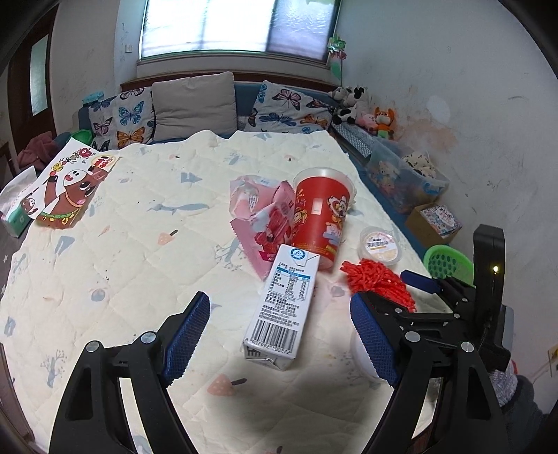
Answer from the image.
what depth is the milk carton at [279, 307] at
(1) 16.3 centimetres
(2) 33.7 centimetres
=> 1
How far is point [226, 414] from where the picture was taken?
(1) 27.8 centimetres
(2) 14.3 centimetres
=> 2
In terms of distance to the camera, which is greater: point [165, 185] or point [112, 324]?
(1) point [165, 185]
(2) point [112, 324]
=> 1
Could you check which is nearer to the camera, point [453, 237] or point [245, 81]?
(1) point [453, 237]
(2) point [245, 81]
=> 1
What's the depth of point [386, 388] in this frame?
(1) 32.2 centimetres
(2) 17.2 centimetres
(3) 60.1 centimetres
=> 2
